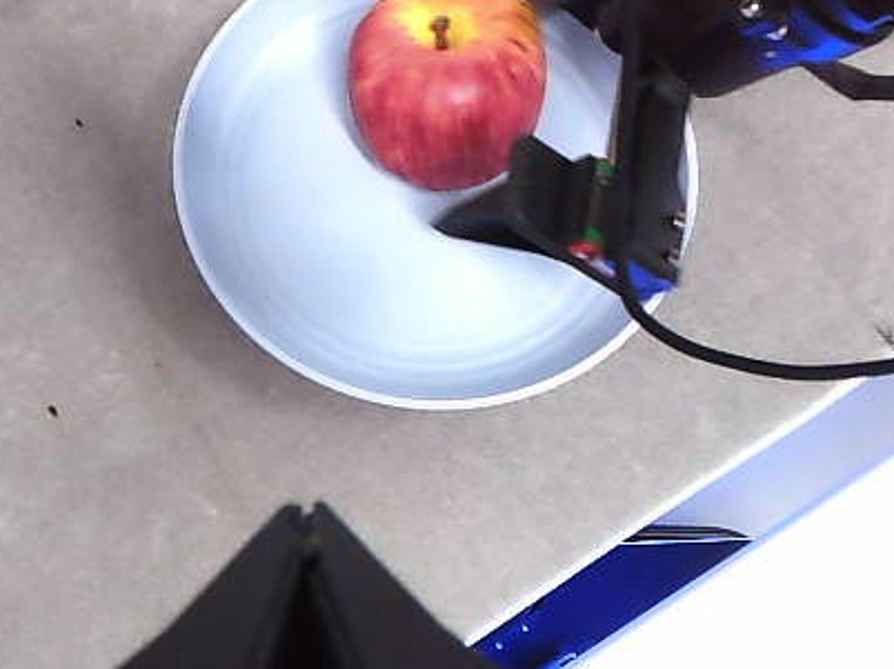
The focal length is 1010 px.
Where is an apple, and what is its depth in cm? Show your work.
Pixel: (448, 78)
Edge pixels: (348, 82), (545, 82)
Apparent span = 545 − 348 = 197 px
Physical span ≈ 7.5 cm
Depth = focal length × physical span / apparent span = 1010 × 7.5 / 197 = 38.5 cm
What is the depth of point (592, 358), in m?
0.35
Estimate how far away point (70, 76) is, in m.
0.42
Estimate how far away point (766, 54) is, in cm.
30.6
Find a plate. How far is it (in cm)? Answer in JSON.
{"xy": [310, 221], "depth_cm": 39.7}
